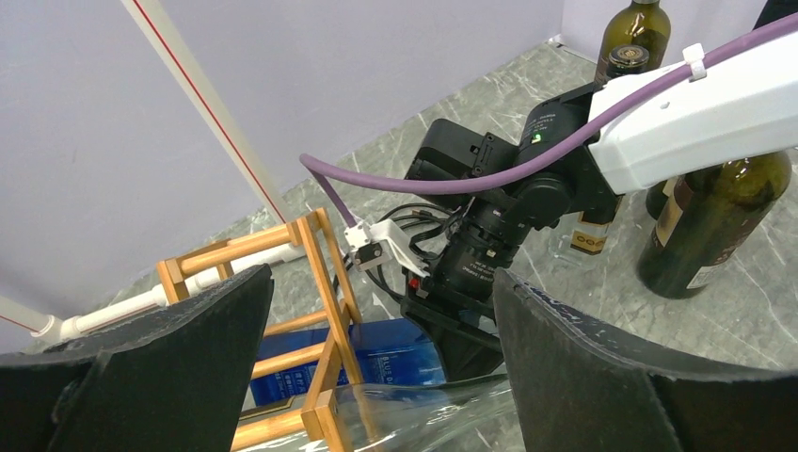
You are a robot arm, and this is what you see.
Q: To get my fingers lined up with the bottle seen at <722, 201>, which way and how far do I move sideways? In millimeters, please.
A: Right: 283 millimeters.
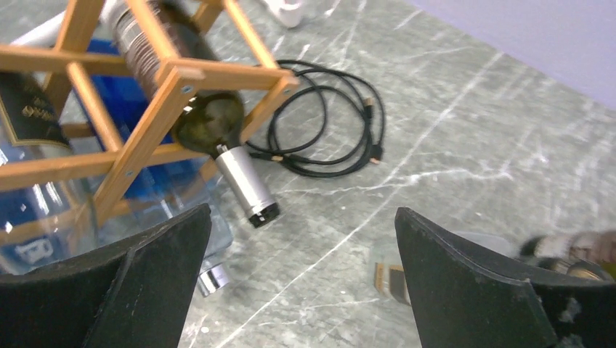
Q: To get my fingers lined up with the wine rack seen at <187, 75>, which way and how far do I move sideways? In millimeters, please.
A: Left: 73 millimeters.
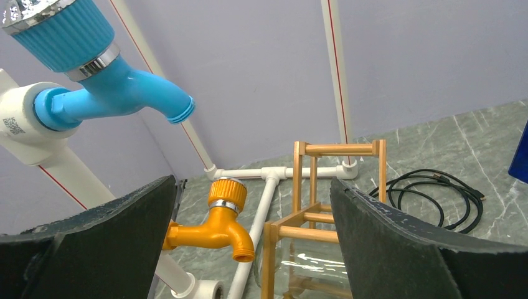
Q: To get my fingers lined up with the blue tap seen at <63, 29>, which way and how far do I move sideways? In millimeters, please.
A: Left: 81 millimeters.
